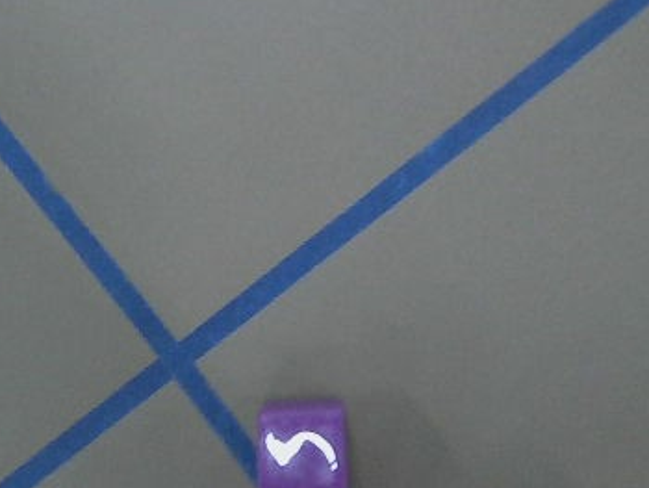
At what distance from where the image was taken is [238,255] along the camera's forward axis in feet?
1.065

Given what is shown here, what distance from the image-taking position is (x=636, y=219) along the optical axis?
1.047ft

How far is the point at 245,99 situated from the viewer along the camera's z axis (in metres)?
0.324

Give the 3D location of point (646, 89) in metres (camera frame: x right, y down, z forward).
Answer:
(0.113, -0.054, 0.318)

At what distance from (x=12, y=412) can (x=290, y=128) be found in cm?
15.6

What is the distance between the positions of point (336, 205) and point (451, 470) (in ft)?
0.354

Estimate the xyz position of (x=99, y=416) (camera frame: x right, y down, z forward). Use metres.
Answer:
(-0.088, 0.068, 0.328)

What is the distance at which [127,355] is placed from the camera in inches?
12.87

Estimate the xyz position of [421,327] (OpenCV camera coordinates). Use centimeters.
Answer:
(3.6, 3.1, 32.3)

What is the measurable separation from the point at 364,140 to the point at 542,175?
0.065 meters

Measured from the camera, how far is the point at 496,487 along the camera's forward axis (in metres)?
0.322

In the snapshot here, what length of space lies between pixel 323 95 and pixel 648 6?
0.117 m

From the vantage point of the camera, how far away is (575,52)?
31.9 cm

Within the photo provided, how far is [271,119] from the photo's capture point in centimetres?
32.3

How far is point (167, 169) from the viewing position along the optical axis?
325mm

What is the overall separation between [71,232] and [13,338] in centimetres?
4.8

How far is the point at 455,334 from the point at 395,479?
5.9cm

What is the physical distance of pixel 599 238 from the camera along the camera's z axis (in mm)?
320
